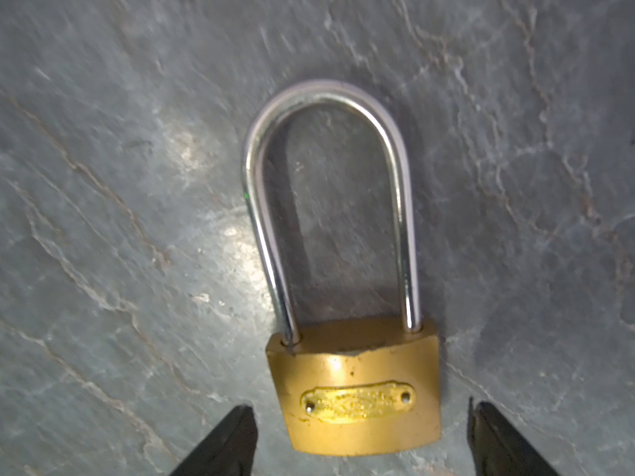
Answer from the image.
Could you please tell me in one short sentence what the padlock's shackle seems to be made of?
The shackle seems to be made of shiny, polished metal.
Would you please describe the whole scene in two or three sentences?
A padlock with a long U-shaped shackle lies on a dark grey, marble-like surface with pale and brownish veins. The lock's body has a raised plate on its front. Two dark gripper fingers reach in from the bottom edge, one on either side of the body.
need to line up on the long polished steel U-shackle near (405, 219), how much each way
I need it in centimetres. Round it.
Right: 2 centimetres / up: 6 centimetres
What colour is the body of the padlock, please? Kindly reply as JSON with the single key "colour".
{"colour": "gold"}
